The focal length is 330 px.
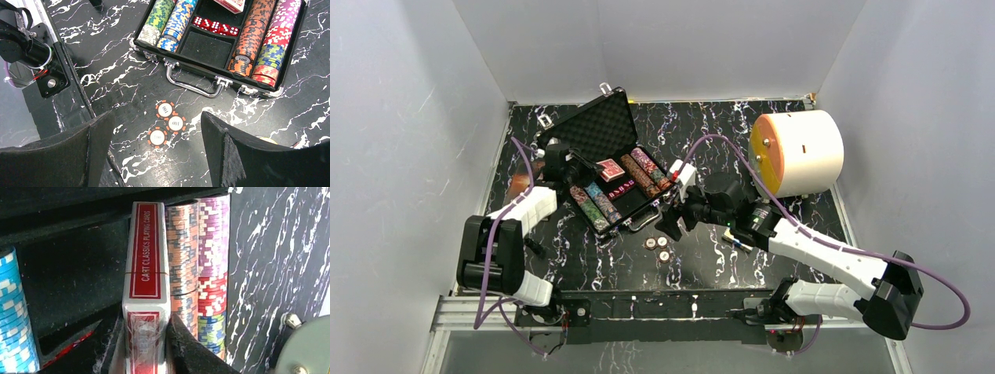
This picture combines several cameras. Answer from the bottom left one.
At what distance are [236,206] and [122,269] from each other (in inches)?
7.29

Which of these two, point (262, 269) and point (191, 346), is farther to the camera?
point (262, 269)

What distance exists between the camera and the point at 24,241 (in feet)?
0.48

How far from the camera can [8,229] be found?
5.56 inches

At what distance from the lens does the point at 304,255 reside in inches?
23.43

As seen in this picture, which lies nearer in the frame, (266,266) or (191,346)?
(191,346)

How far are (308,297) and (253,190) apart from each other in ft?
1.22

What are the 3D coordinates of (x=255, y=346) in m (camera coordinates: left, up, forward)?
(-0.142, -0.104, 0.517)

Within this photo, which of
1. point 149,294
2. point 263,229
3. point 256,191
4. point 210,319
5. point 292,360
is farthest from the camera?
point 292,360

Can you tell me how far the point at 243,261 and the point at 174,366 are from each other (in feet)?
1.08

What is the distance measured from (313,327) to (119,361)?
1.620ft

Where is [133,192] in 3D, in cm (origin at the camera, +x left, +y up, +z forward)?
(1.9, 5.4, 19.8)

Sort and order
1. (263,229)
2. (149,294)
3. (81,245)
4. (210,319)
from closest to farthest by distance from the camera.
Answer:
1. (149,294)
2. (81,245)
3. (210,319)
4. (263,229)

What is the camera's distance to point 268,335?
54.6 centimetres

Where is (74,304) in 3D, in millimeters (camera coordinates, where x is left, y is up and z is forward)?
(62, -16, 220)

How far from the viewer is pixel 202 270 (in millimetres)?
276

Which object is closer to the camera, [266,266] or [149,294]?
[149,294]

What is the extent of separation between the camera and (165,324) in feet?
0.43

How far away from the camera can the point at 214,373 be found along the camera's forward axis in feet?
0.26

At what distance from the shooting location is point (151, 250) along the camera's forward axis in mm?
152

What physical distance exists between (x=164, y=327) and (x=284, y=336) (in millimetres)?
537

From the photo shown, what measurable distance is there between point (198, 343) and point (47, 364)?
46mm

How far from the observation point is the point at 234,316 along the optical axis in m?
0.43
